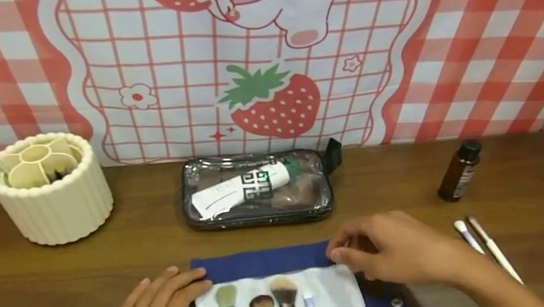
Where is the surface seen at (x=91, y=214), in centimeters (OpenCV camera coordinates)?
(-23.4, 8.8, 52.7)

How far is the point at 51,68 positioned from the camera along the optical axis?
512mm

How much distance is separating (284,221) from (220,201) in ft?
0.297

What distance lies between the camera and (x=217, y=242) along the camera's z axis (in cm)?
54.0

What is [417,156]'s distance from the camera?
0.694 m

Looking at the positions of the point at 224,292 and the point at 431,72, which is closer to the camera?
the point at 224,292

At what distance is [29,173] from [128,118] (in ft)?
0.534

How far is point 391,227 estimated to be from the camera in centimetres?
41.5

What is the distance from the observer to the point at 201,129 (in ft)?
2.033

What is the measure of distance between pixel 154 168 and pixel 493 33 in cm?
53.5

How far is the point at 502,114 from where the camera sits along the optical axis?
701 mm

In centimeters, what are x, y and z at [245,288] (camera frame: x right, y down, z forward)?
(-3.1, 17.3, 47.9)

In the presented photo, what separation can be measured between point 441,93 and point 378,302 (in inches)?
14.49

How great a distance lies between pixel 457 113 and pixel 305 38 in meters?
0.316

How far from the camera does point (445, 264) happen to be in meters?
0.381

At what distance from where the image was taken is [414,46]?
591 mm

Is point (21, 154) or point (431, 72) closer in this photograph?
point (21, 154)

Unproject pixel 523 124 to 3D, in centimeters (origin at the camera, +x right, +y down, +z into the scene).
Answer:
(41.2, -5.3, 72.2)

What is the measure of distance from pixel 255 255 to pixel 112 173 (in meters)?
0.290

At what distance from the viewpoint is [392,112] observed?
67.4 centimetres
